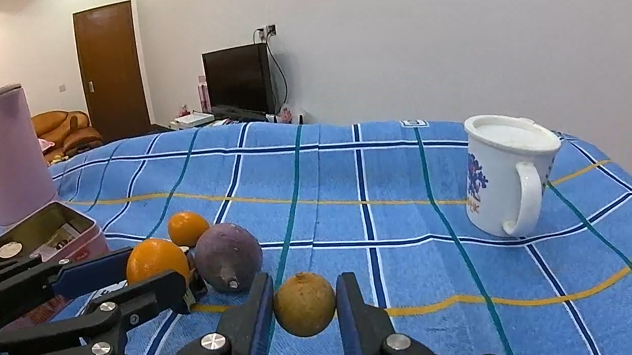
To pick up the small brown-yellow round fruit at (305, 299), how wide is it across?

Probably around 2.5 centimetres.

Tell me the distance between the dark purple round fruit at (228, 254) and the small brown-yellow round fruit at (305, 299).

It's about 11.2 centimetres.

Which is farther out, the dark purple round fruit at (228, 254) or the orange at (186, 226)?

The orange is further away.

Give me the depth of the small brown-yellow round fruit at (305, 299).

Roughly 11.3 centimetres.

